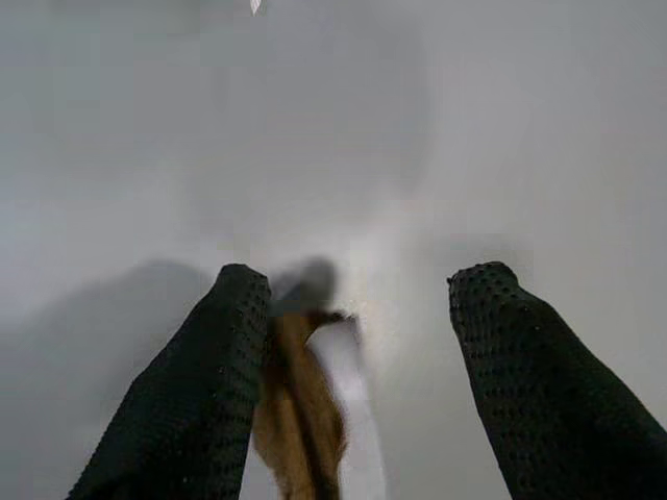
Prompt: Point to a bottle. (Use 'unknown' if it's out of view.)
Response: unknown

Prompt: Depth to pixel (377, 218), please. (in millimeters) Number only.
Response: 124

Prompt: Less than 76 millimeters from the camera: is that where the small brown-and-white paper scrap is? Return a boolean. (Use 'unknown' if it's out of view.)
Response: False

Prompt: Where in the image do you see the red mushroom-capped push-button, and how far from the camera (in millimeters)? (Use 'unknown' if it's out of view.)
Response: unknown

